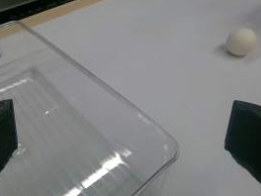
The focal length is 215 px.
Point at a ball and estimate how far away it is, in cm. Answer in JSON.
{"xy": [241, 41], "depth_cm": 31.2}
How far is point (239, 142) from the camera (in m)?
0.079
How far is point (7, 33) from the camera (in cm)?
28.3
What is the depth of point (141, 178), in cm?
20.6
